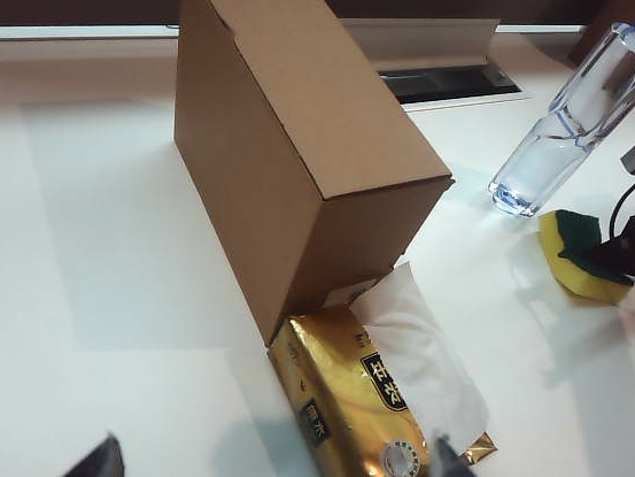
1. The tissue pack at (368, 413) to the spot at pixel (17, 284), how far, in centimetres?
Roughly 26 cm.
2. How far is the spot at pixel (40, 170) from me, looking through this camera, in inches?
Estimated at 17 in.
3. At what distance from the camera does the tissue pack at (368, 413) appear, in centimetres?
32 cm.
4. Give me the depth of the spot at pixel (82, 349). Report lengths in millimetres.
Roughly 360 mm.
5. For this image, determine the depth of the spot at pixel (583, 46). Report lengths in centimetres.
Maybe 88 cm.
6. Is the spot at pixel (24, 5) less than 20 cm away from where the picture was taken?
no
